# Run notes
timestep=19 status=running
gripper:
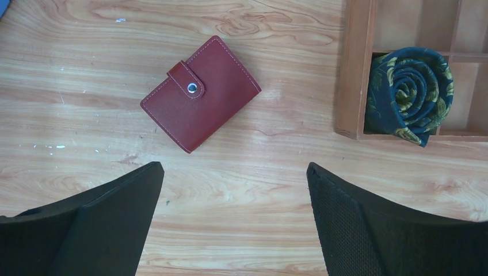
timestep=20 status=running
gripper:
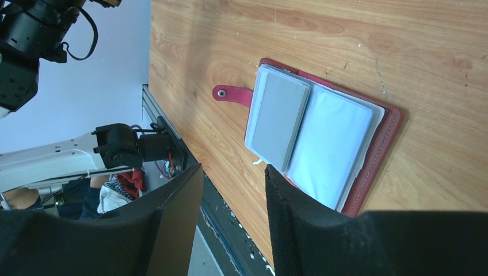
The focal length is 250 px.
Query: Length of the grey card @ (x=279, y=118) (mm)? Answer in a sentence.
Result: That's around 89 mm.
